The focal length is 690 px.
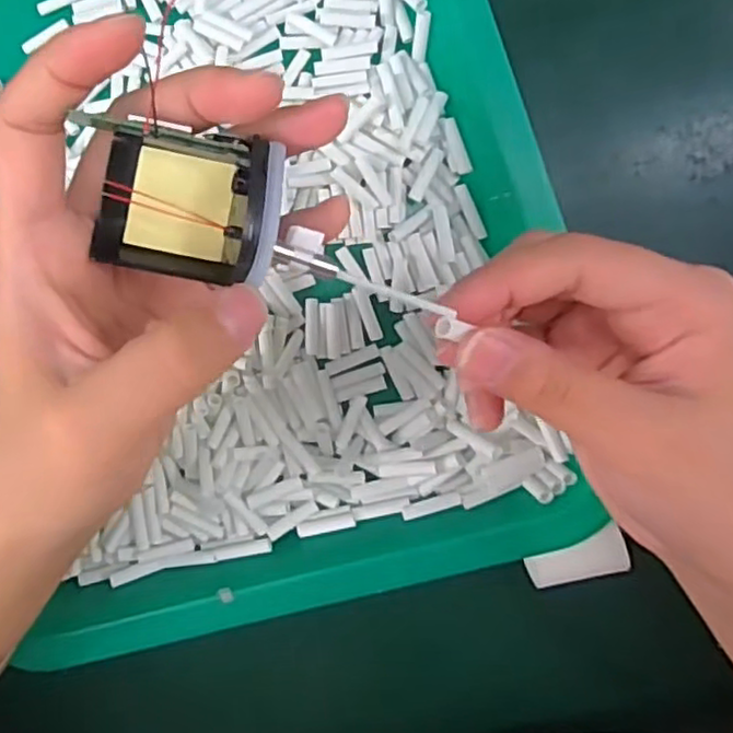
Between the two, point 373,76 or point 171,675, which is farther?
point 171,675

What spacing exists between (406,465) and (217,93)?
0.18 metres

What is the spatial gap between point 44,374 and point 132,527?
150 mm

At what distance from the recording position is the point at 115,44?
0.410 ft

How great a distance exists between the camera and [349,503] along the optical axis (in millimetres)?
294

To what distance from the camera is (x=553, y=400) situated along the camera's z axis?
19.5 centimetres

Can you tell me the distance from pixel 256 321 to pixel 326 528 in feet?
0.49

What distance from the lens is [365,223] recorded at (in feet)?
0.92

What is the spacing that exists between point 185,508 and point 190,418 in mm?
36

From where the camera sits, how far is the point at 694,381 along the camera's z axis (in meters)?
0.20

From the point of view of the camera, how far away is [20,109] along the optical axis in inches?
5.24

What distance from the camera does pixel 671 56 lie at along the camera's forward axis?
290mm

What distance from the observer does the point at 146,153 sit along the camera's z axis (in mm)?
155

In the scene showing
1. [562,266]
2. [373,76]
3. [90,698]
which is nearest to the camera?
[562,266]

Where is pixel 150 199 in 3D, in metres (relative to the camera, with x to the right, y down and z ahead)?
(-0.053, -0.041, 0.159)

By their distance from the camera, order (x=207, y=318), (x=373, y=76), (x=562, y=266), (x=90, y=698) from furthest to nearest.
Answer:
(x=90, y=698) > (x=373, y=76) > (x=562, y=266) > (x=207, y=318)

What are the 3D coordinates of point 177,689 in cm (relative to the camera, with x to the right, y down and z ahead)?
(-8.2, 13.0, 30.6)

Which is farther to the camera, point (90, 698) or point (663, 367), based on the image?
point (90, 698)

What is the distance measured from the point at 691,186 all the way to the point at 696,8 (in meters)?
0.07

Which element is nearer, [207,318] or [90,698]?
[207,318]

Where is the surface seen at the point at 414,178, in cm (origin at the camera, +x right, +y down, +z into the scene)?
(1.7, -7.7, 28.0)

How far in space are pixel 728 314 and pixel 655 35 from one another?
14.6cm

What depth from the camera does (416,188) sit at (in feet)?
0.92
